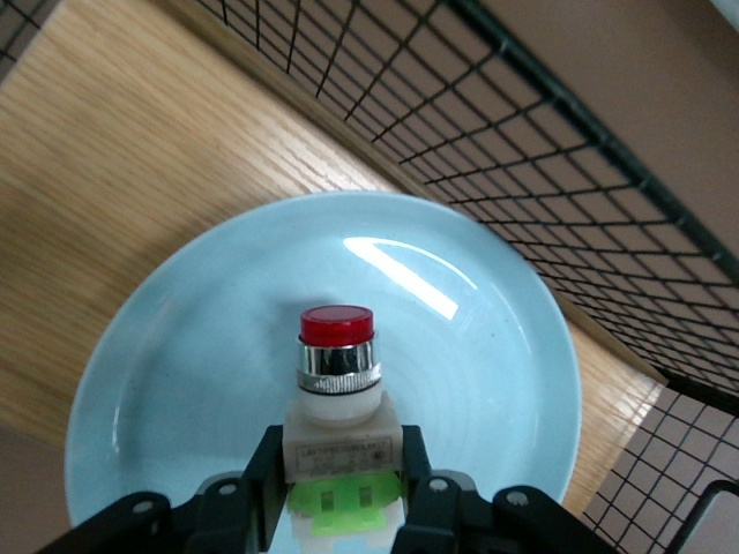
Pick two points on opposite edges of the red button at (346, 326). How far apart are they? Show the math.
Real span ≈ 2.2 cm
Edge pixels: (301, 326), (372, 326)
Apparent span = 372 - 301 = 71 px
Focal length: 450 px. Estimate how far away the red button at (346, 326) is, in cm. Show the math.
Distance from the camera = focal length · real span / apparent span = 450 · 2.2 / 71 = 13.9 cm
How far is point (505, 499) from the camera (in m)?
0.109
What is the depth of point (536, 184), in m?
0.118
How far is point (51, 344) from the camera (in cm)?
14.8
